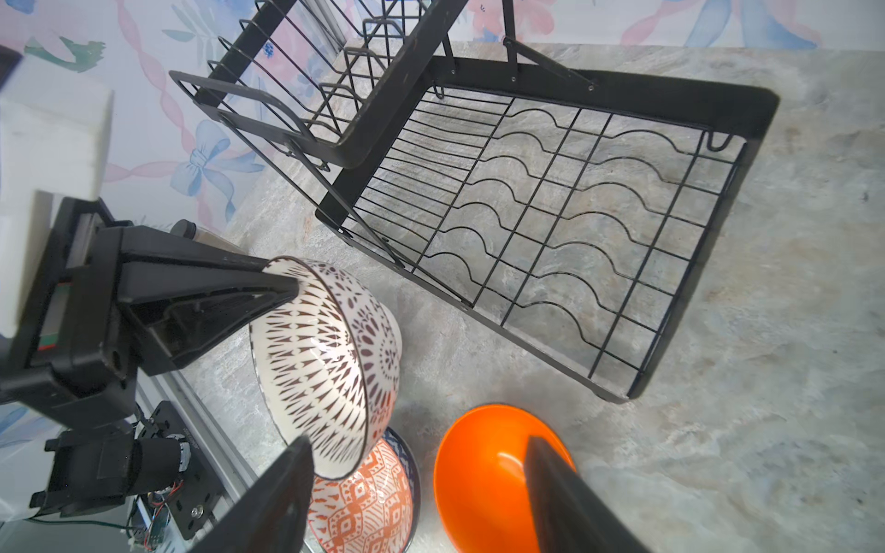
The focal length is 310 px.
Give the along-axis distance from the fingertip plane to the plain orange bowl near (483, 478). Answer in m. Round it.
0.11 m
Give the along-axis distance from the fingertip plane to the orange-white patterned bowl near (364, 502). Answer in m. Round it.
0.12 m
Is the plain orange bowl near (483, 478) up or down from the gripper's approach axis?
down
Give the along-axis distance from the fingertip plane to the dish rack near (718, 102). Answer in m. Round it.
0.27 m
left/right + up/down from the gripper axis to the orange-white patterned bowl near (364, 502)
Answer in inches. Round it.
left by 2 in, down by 9 in
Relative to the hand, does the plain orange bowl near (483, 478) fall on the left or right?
right
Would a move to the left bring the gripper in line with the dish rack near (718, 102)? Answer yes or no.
no
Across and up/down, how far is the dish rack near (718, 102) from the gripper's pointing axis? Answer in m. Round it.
right by 0.29 m, up by 0.09 m
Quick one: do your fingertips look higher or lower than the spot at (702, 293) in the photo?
lower
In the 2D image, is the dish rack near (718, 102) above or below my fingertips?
above
